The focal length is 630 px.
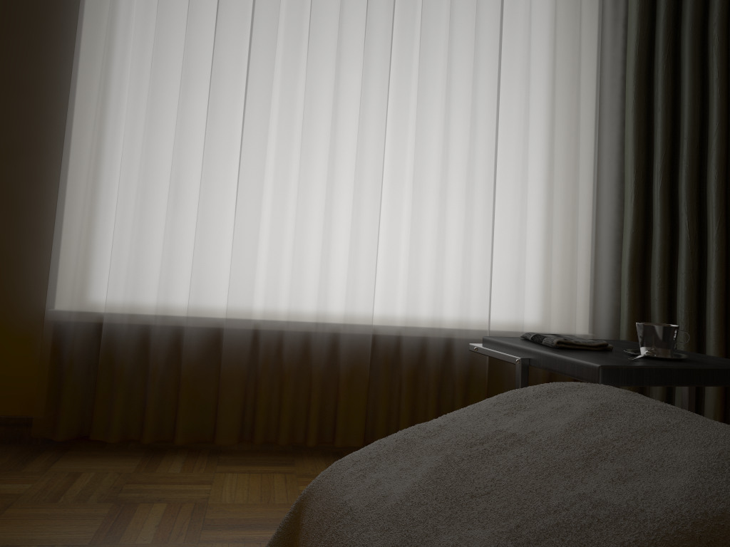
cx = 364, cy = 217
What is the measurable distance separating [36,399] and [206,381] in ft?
1.88

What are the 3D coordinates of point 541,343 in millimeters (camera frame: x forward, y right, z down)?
(1660, 465, 335)

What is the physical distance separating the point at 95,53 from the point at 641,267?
2213 mm

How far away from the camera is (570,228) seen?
2515 millimetres

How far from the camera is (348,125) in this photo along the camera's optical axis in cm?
243

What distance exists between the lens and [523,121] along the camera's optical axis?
251cm

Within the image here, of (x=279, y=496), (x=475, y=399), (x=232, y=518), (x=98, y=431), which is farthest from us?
(x=475, y=399)

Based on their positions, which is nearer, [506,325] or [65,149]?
[65,149]

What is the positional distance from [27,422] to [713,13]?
291 centimetres

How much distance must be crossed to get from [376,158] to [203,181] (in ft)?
2.13

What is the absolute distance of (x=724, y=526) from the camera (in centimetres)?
58

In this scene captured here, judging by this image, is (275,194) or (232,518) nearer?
(232,518)

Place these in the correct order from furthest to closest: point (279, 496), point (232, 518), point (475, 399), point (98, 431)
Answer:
point (475, 399) > point (98, 431) > point (279, 496) > point (232, 518)

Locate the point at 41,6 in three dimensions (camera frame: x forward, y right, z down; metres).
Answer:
(2.35, -1.21, -0.78)

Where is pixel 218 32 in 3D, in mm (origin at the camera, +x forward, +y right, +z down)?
(2341, -545, -687)

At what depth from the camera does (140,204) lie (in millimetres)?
2246

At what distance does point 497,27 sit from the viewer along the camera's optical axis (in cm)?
253

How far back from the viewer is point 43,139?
7.60 ft

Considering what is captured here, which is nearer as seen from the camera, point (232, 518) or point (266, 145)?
point (232, 518)

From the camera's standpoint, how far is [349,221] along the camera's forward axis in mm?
2395

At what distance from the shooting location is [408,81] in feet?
8.08

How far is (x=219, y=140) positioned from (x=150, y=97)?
0.29 meters

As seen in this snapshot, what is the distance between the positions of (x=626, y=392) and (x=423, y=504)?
0.47m
